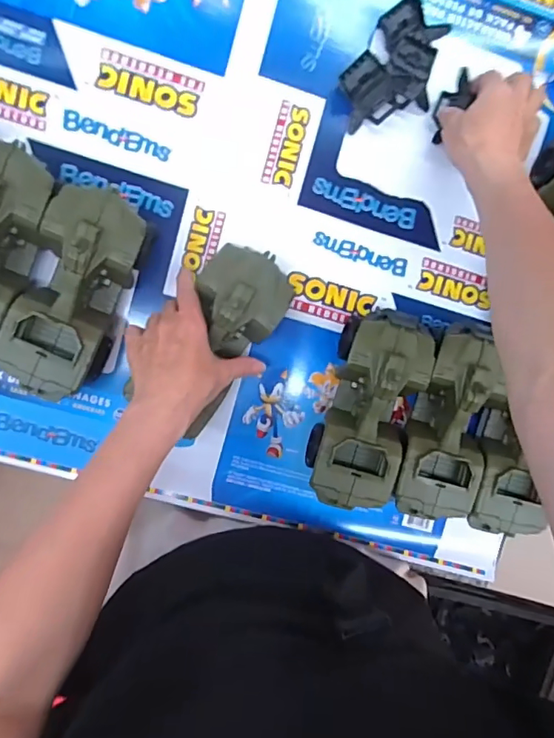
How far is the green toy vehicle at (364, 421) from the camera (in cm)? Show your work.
Opposite edges: (403, 314), (341, 508)
Real size ≈ 19.8 cm
Size in pixels = √((403 − 341)² + (508 − 314)²) = 204 px
Focal length ≈ 510 px
Depth = focal length × real size ÷ size in pixels = 510 × 19.8 ÷ 204 = 49.5 cm
